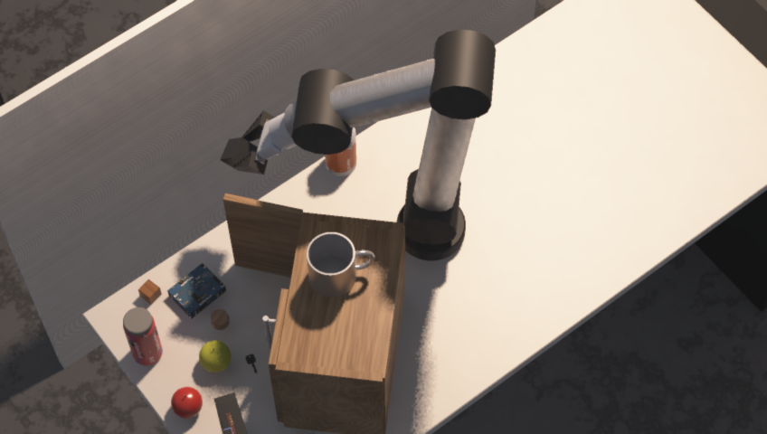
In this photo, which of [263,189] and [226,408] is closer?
[226,408]

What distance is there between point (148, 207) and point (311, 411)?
0.95 meters

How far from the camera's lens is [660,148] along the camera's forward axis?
11.626 ft

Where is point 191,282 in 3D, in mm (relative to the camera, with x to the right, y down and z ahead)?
(-389, 133, 3368)

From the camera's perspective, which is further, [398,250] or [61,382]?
[61,382]

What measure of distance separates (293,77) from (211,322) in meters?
0.80

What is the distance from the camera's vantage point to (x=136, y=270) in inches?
161.63

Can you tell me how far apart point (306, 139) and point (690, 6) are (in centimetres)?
112.2

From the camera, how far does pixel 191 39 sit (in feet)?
11.53

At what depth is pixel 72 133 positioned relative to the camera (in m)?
3.49

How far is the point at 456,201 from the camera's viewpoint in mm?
3333

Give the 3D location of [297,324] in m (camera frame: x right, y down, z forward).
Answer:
(-0.158, 0.196, 3.041)

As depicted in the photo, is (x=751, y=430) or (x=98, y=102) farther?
(x=751, y=430)

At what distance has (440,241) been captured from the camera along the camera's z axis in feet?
11.03

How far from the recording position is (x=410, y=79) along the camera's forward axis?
2.93 meters

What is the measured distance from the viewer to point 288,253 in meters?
3.30

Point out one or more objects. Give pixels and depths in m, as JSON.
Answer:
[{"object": "cube", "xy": [149, 291], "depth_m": 3.351}, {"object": "jar", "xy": [142, 336], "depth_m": 3.189}]

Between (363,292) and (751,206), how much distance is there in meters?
1.36
